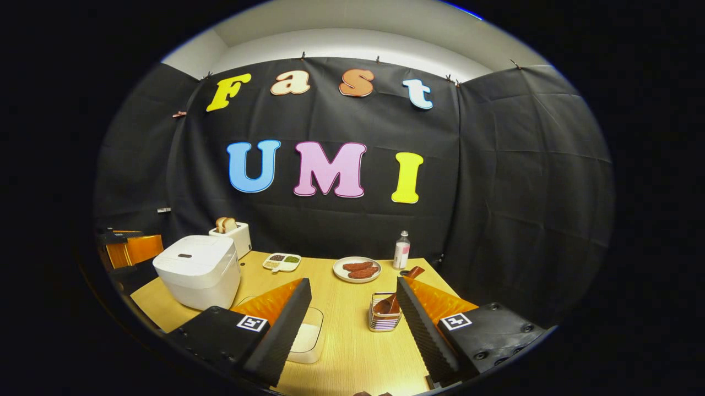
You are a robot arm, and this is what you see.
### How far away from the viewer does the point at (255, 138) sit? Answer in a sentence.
From where the picture was taken, the point at (255, 138) is about 0.775 m away.

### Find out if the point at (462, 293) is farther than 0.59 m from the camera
Yes

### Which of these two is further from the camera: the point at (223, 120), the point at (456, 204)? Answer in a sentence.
Measured from the camera, the farther of the point at (223, 120) and the point at (456, 204) is the point at (456, 204).

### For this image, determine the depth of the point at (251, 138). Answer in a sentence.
The point at (251, 138) appears at a camera distance of 0.770 m.

